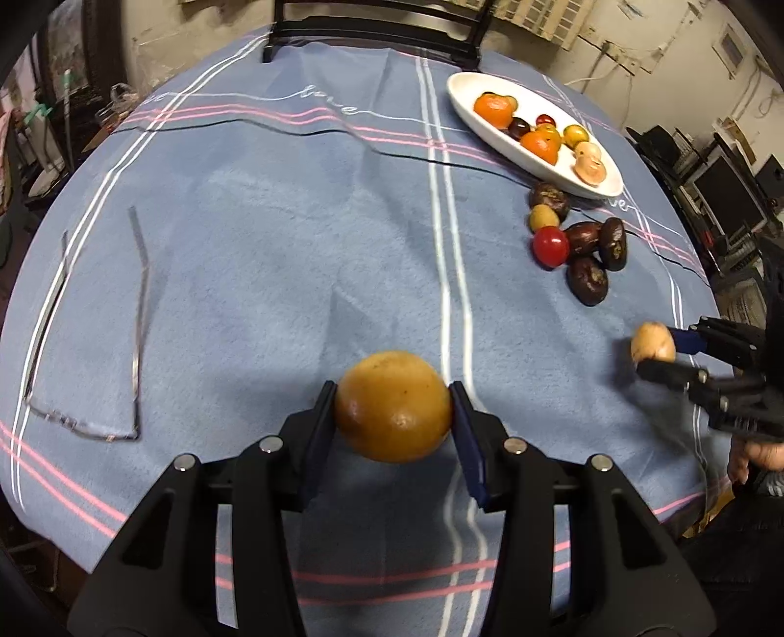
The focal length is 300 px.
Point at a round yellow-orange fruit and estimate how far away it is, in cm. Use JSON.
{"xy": [393, 405], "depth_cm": 9.9}
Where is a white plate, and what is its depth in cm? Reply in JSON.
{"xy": [464, 87], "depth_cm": 30.5}
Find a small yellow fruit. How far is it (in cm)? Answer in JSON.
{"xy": [543, 215], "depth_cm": 22.0}
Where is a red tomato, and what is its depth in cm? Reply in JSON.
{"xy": [551, 244], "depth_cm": 20.2}
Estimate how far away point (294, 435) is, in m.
0.083
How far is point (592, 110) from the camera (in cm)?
46.4
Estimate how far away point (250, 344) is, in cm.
14.3
